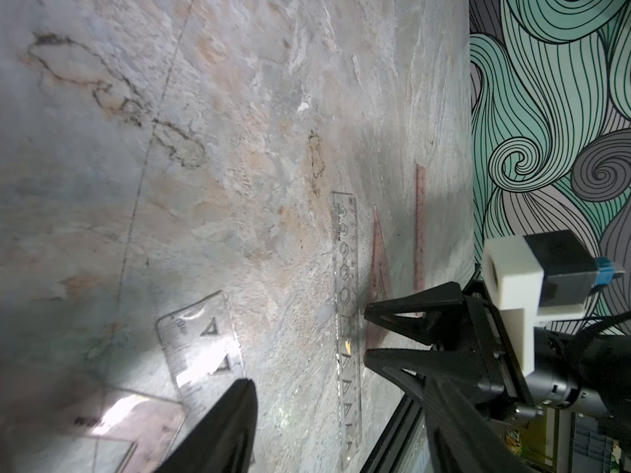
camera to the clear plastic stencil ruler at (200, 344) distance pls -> Approx. 0.123 m.
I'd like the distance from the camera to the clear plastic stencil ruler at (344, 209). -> Approx. 0.209 m.
